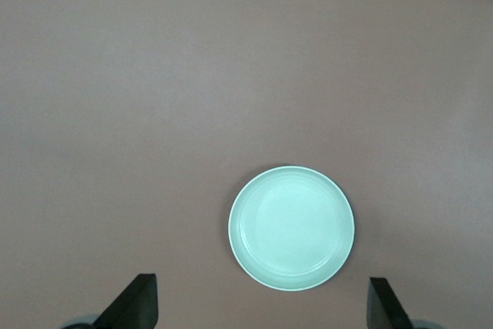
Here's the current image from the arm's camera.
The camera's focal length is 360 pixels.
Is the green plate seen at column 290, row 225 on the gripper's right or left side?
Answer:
right
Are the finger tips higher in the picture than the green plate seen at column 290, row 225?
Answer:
no
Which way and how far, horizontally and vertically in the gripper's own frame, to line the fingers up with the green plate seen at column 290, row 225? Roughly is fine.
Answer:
1 inch to the right / 3 inches down
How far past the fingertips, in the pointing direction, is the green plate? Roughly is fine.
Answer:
17 inches
